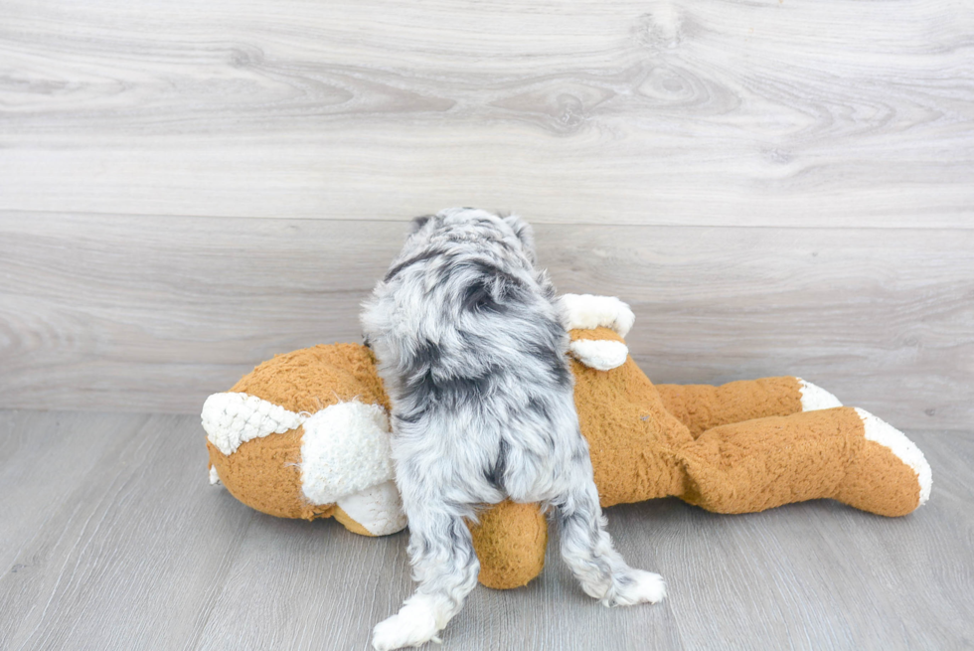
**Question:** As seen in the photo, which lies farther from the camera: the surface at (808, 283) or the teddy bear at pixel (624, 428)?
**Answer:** The surface at (808, 283).

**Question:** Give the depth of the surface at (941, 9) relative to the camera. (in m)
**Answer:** 0.805 meters.

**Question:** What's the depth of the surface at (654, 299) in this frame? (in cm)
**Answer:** 89.1 centimeters.

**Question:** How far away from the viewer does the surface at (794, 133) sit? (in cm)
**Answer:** 83.7 centimeters.

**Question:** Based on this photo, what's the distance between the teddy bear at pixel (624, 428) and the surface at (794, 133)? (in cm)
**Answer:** 33.5 centimeters.

